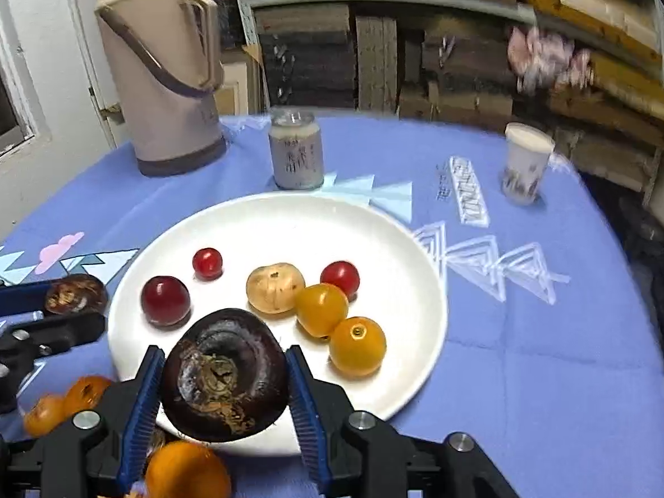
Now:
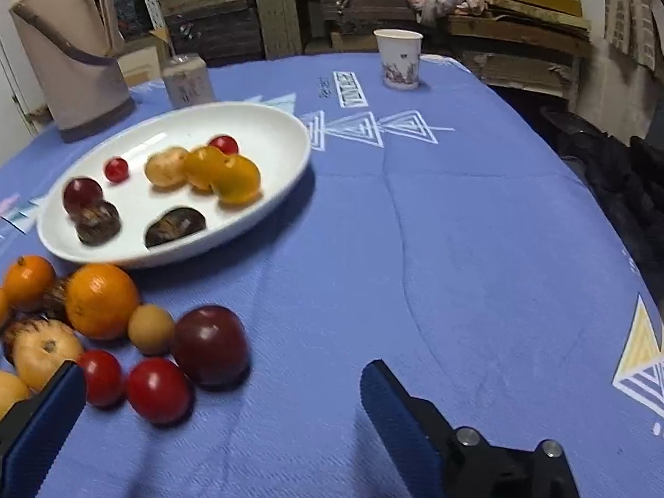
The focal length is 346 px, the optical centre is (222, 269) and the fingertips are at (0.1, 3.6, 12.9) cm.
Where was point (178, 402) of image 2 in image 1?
out of view
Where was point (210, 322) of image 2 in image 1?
out of view
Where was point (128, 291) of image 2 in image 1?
[221, 484]
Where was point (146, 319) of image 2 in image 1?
out of view
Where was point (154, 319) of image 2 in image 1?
out of view
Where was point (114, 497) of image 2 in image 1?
out of view
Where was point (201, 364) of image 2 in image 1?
out of view
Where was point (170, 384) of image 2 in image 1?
out of view
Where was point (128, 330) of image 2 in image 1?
out of view
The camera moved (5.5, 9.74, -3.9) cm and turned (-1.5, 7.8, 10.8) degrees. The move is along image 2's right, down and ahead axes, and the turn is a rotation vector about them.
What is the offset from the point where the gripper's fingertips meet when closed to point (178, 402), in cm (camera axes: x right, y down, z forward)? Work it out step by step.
In image 1: out of view, so can't triangulate
Estimated depth ≈ 15.1 cm
Right of the camera ≈ -2.0 cm
Down from the camera ≈ 6.2 cm
Offset = (right, down, depth) − fingertips = (-2.0, 6.2, 15.1) − (0.1, 3.6, 12.9) = (-2.1, 2.6, 2.2) cm
Between the fingers? no
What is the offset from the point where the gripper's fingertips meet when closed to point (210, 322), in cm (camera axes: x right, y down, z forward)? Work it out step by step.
In image 1: out of view, so can't triangulate
Estimated depth ≈ 15.9 cm
Right of the camera = (x − centre x) × depth / focal length = (210 − 222) × 15.9 / 346 = -0.6 cm
Down from the camera = (y − centre y) × depth / focal length = (322 − 269) × 15.9 / 346 = 2.4 cm
Offset = (right, down, depth) − fingertips = (-0.6, 2.4, 15.9) − (0.1, 3.6, 12.9) = (-0.7, -1.2, 3.0) cm
Between the fingers? no
